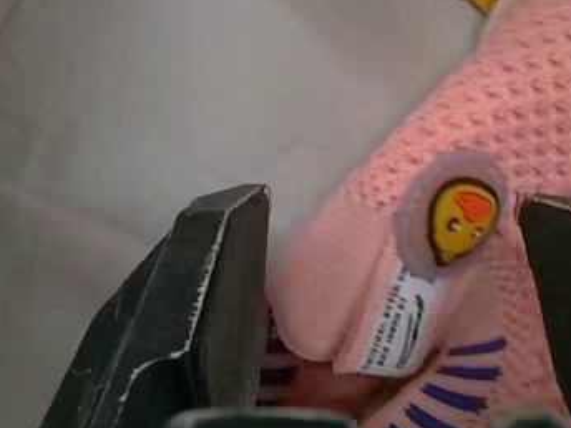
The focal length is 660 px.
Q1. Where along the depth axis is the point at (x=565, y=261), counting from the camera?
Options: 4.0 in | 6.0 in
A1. 4.0 in

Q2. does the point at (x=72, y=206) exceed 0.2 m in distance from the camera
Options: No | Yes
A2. No

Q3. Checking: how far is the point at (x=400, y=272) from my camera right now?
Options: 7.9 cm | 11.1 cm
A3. 11.1 cm

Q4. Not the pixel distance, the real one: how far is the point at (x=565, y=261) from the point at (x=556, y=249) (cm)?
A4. 0.4 cm

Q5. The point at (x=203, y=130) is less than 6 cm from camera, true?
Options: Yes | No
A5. No

